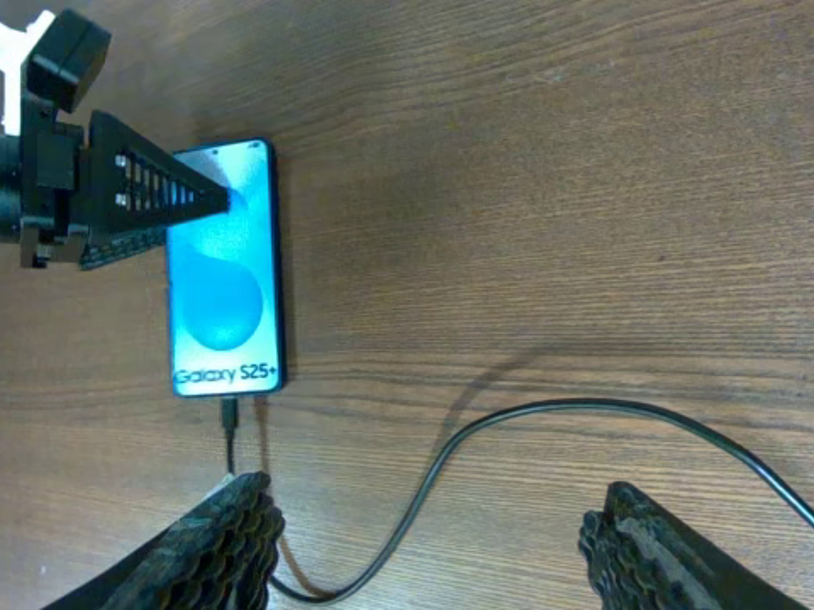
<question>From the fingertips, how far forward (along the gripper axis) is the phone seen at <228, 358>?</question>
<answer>22.7 cm more.</answer>
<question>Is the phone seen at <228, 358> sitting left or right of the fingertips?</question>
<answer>I'd say left.</answer>
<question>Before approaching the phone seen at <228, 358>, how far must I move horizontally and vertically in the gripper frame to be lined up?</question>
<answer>The gripper should go 13.4 cm left and 10.4 cm down.</answer>
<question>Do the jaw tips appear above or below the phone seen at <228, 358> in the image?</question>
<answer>The jaw tips appear below the phone seen at <228, 358> in the image.</answer>
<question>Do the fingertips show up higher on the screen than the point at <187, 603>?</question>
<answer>Yes.</answer>
